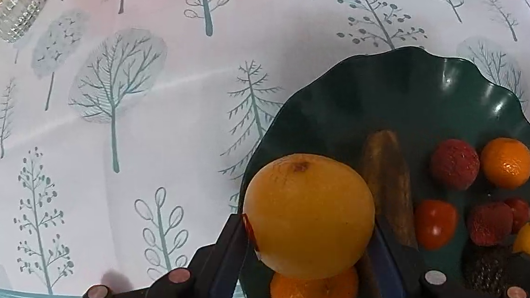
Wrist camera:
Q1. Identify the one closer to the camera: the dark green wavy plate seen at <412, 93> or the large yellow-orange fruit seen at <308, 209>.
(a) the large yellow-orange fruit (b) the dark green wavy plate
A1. (a)

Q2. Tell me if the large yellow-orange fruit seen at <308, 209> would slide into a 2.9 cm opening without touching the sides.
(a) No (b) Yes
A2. (a)

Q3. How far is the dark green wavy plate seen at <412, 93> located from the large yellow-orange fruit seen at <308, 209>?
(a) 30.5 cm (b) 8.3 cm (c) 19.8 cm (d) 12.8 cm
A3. (d)

